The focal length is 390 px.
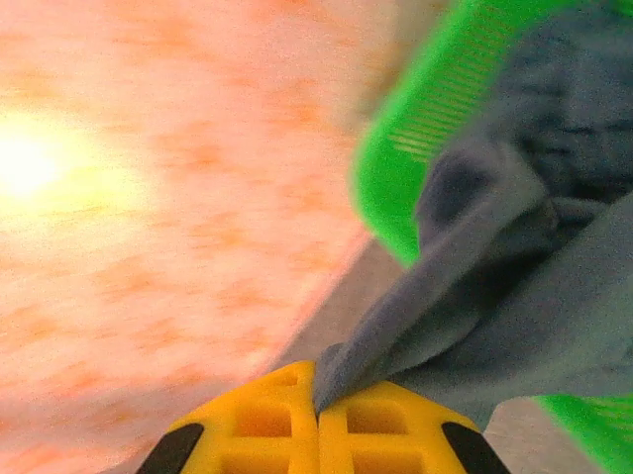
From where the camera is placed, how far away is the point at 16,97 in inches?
9.54

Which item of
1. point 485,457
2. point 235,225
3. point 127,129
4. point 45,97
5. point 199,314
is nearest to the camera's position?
point 485,457

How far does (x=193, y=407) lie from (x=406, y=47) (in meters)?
0.515

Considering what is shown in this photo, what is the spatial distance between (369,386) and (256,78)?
0.923 ft

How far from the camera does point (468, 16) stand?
301 mm

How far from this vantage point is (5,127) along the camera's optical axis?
249 mm

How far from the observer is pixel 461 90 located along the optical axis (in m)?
0.338

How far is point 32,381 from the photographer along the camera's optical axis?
0.384 m

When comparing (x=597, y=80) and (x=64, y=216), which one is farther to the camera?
(x=64, y=216)

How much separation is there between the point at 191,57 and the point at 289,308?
31.8 cm

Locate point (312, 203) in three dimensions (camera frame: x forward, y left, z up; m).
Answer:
(0.411, 0.004, 0.036)

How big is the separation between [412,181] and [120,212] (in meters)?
0.256

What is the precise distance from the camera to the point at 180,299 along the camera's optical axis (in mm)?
408

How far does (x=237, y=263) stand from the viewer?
414mm

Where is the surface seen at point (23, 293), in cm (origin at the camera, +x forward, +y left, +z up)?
(32.4, 24.6, -4.7)

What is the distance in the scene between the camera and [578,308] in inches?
5.31

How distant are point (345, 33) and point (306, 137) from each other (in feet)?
0.304

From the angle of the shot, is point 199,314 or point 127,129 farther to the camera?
point 199,314

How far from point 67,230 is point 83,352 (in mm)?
153

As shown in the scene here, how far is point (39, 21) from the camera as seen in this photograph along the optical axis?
226 millimetres

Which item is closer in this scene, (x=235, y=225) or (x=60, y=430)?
(x=235, y=225)

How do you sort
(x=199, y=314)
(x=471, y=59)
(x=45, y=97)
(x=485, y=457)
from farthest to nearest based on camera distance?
(x=199, y=314)
(x=471, y=59)
(x=45, y=97)
(x=485, y=457)

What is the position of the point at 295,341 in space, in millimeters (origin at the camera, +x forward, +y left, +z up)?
(497, 27, -134)
